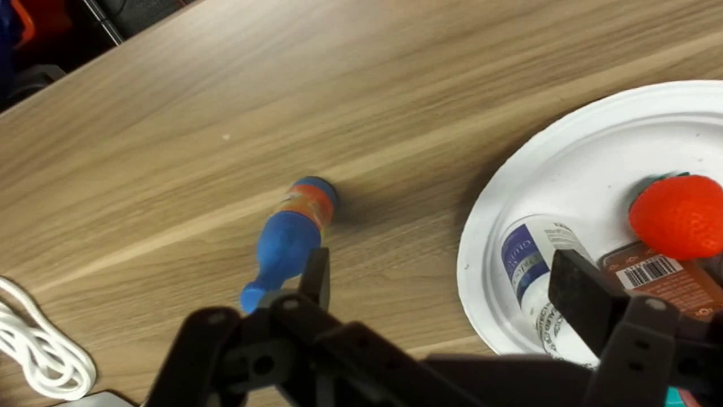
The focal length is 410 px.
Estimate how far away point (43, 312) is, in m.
0.374
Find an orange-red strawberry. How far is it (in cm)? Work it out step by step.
Location: (678, 217)
Opposite edges: (675, 176), (675, 259)
Span in the image = 259 - 176 = 83 px
Physical span: about 4.4 cm
Distance from the camera = focal length * physical span / span in the image = 410 * 4.4 / 83 = 21.7 cm
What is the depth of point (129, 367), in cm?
39.4
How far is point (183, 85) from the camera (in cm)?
25.8
